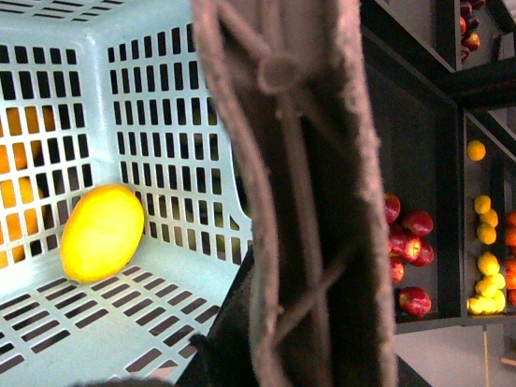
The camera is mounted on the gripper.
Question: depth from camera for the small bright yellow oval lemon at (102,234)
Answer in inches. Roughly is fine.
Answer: 12 inches

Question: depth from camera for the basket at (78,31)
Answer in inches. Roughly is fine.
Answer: 12 inches

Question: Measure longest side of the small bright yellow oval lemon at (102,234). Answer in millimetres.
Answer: 82 millimetres

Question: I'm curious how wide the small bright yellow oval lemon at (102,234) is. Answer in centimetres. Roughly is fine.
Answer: 6 centimetres

